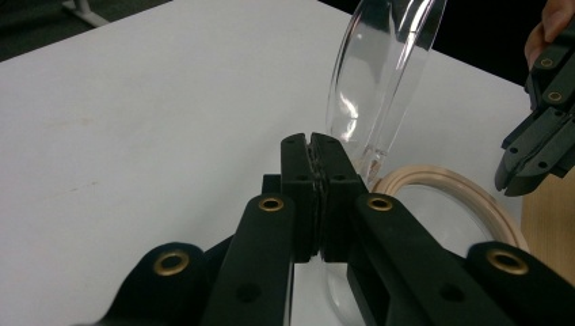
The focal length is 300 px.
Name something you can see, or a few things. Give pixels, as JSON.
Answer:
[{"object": "upright lid", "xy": [380, 75]}]

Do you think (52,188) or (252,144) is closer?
(52,188)

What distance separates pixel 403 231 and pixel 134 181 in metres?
0.225

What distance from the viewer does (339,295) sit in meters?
0.208

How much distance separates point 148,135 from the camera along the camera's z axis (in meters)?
0.267

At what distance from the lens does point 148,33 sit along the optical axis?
1.218ft

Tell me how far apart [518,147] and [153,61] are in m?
0.346

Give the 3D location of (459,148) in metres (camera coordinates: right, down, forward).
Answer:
(0.198, -0.017, 0.339)

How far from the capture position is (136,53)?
13.36 inches

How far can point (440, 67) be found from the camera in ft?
1.513

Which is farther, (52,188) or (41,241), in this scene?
(52,188)

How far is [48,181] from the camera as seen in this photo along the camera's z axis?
221mm

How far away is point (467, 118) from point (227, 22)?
0.358 meters

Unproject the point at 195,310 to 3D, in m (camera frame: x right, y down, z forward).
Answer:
(-0.017, 0.027, 0.054)

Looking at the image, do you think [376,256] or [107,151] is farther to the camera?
[107,151]

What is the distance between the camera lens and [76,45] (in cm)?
32.9

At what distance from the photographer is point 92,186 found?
0.739 ft

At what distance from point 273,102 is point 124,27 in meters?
0.221
